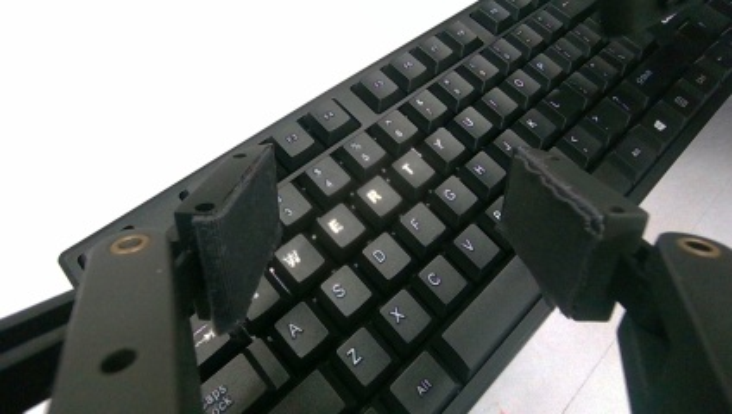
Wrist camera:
Need the closer of the spot at pixel (97, 257) and the spot at pixel (94, 43) to the camera.
the spot at pixel (97, 257)
please estimate depth for the spot at pixel (59, 209)
A rough figure will do. Don't use digits.
fifteen centimetres
For this image, is the spot at pixel (128, 137) less than 7 centimetres away from the camera?
nope
